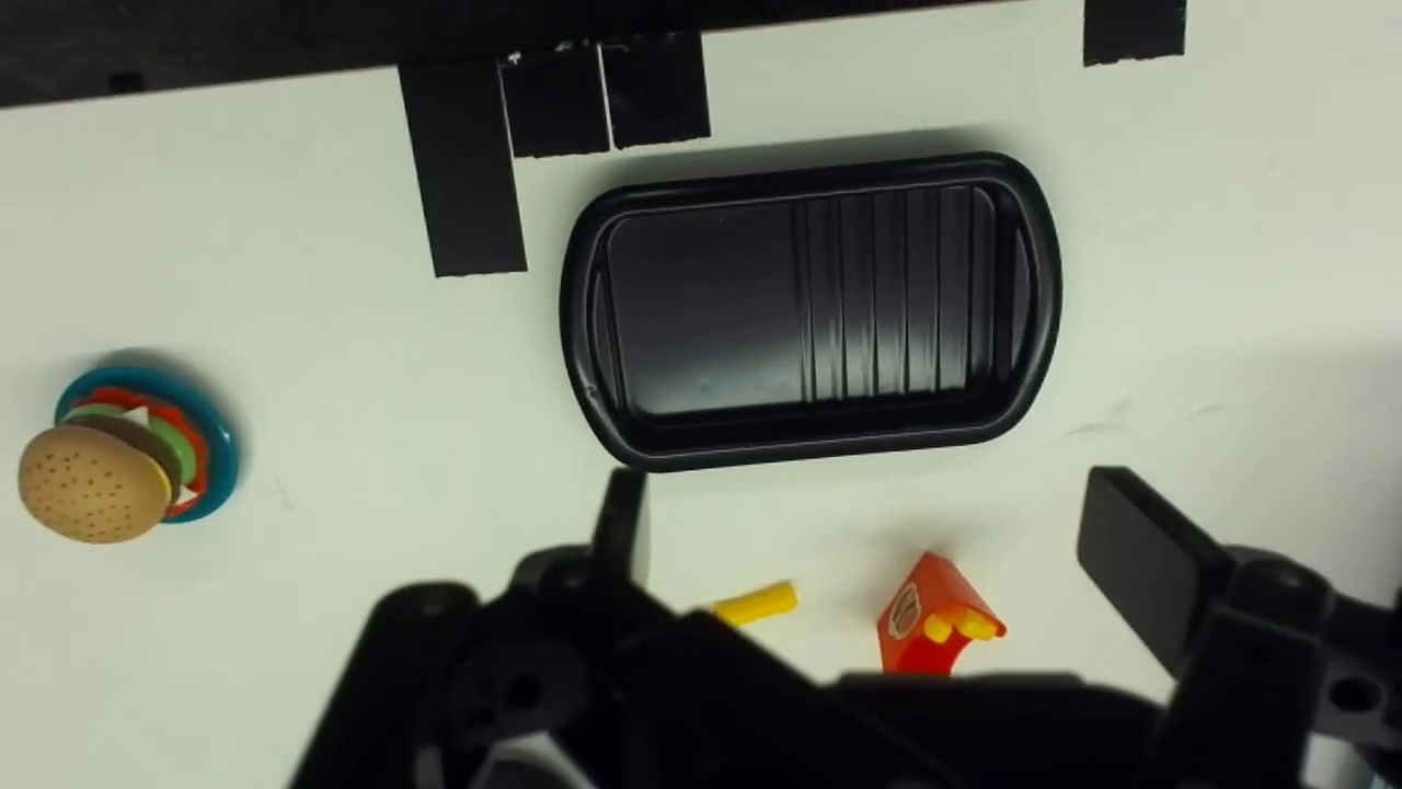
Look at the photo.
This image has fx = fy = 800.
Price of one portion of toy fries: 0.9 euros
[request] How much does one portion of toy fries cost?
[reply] 0.9 euros
[request] What's the real length of the flat black tray at (x=804, y=311), longest dimension? Roughly is fine.
[reply] My estimate is 26 centimetres.
[request] Please report the distance between the lens and the flat black tray at (x=804, y=311). Roughly is fine.
[reply] Somewhere near 44 centimetres.
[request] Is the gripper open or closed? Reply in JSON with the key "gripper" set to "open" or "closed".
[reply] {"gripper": "open"}
[request] In this picture, how far from the camera is the yellow chip at (x=757, y=604)? Roughly is fine.
[reply] About 50 centimetres from the camera.
[request] Is the width of the flat black tray at (x=804, y=311) above 10 centimetres?
[reply] Yes.
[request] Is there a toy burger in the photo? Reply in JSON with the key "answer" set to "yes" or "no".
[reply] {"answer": "yes"}
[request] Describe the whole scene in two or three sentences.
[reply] A black gripper reaches over a white surface with toy food on it. A toy burger with a blue-green base is on the left, a black tray with a ribbed section is in the middle, and a red fries carton and a yellow stick are near the gripper. Strips of black material run along the top edge.
